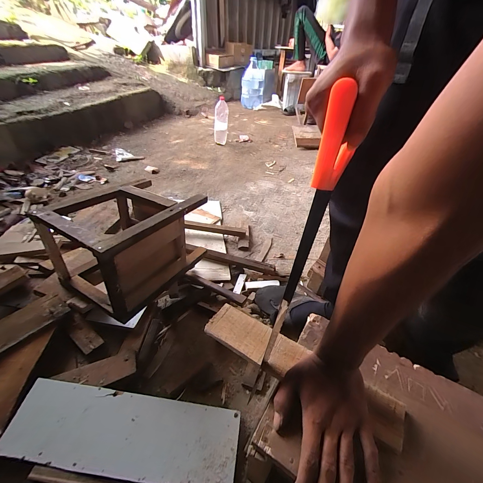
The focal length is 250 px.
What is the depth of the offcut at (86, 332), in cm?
60.3
